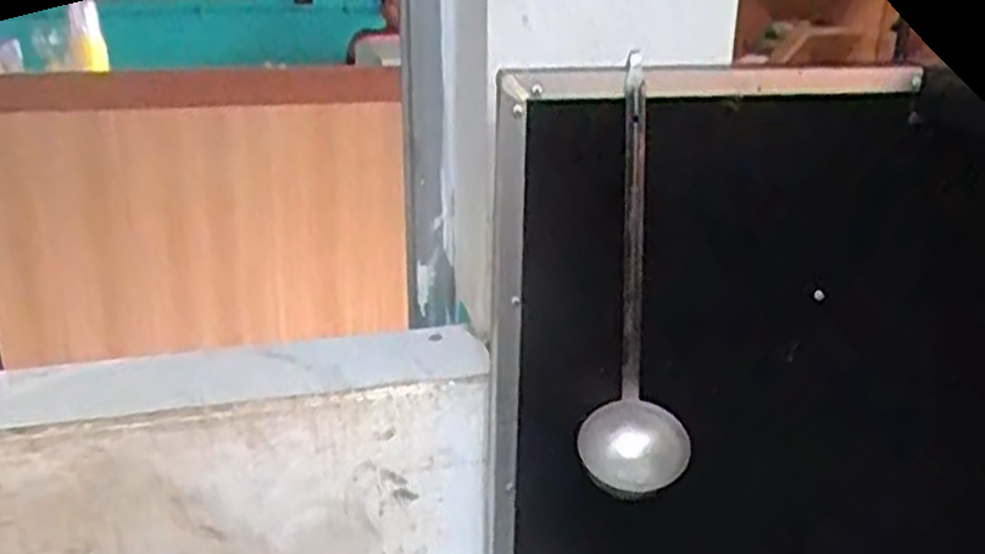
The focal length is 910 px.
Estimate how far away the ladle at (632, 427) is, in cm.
70.7
